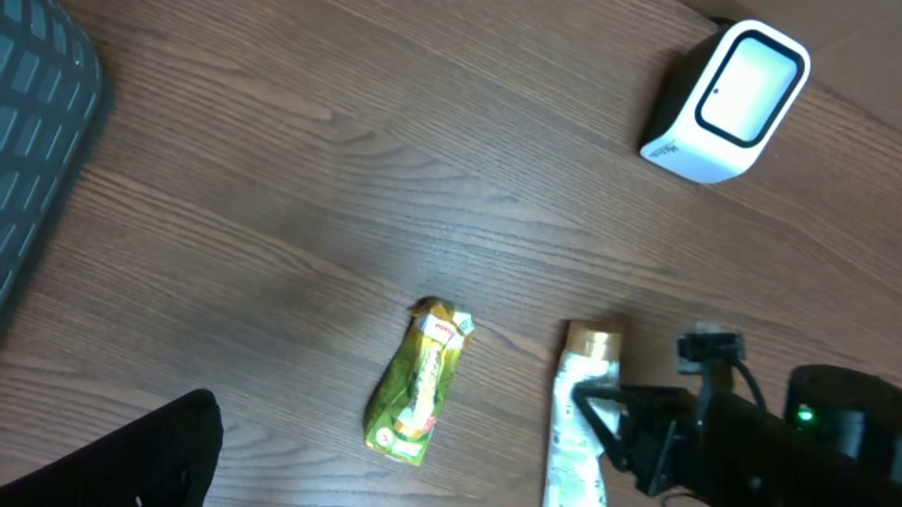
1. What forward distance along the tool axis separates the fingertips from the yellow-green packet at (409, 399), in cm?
21.6 cm in the pointing direction.
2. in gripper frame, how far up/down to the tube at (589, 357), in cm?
The up/down move of the end effector in its own frame that lines it up with the tube at (589, 357) is 20.0 cm down.
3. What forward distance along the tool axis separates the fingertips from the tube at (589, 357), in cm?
27.0 cm in the pointing direction.
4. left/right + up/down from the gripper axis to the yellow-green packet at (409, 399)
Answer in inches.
The gripper should go 1.5 in to the left and 7.9 in down.
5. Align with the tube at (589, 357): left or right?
right
